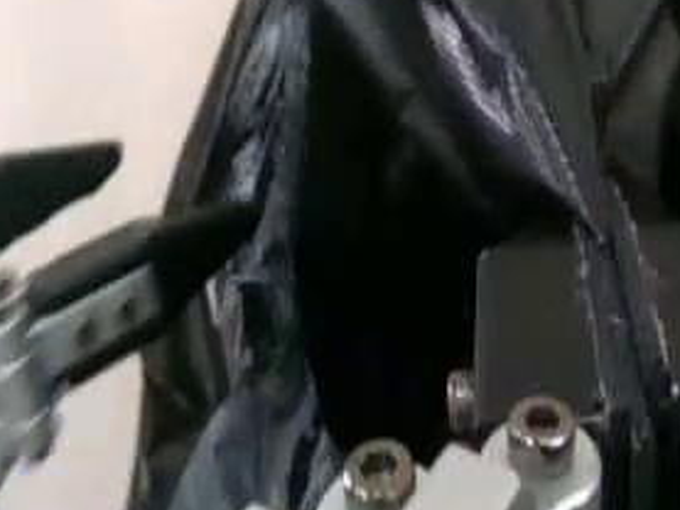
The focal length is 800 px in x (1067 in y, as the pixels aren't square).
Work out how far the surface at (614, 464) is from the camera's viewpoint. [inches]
It's 3.6 in away.
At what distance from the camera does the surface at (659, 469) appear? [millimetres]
I'd say 93 mm.
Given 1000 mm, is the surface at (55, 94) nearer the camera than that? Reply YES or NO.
YES.
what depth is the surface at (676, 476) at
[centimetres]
Close to 9.3 cm.
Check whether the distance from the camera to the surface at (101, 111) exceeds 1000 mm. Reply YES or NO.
NO.
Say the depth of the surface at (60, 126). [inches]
Estimated at 21.2 in.
